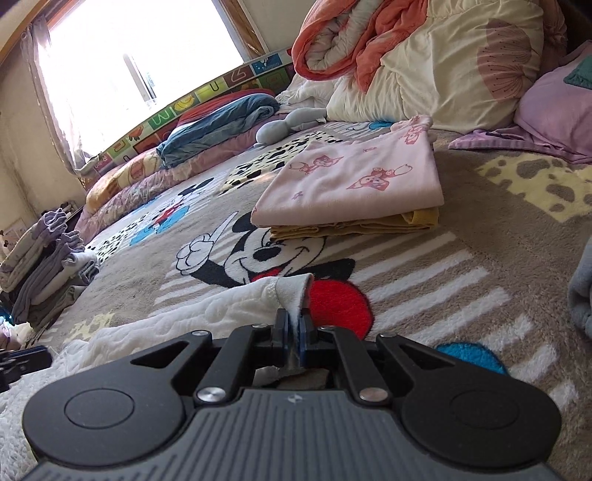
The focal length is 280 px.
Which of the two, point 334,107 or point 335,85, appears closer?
point 334,107

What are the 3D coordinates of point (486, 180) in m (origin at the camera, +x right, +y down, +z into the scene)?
(0.183, -0.066, 0.207)

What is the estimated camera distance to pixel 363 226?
22.7 cm

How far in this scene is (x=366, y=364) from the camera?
70 mm

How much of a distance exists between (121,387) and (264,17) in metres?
1.753

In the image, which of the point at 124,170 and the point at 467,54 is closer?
the point at 467,54

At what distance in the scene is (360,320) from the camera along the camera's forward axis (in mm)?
153

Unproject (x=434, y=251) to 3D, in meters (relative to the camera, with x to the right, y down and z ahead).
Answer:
(0.097, 0.001, 0.171)

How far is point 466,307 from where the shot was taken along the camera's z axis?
4.87 inches

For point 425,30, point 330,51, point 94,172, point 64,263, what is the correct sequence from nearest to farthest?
1. point 425,30
2. point 64,263
3. point 330,51
4. point 94,172

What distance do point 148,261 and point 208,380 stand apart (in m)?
0.393

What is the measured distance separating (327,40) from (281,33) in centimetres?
101.7

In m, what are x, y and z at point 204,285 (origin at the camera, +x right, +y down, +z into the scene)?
(-0.088, 0.036, 0.264)

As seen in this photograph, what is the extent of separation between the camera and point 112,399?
4.6 centimetres

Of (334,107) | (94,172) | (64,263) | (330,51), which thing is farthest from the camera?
(94,172)

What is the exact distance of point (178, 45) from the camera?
127.8 centimetres

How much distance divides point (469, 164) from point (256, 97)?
1.041m

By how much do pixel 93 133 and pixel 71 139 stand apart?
165mm

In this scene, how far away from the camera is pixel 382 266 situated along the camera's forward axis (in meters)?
0.183

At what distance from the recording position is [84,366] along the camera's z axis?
19.5cm

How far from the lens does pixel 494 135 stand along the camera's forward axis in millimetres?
246

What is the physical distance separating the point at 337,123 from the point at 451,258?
0.644 metres

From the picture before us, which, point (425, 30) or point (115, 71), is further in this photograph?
point (115, 71)
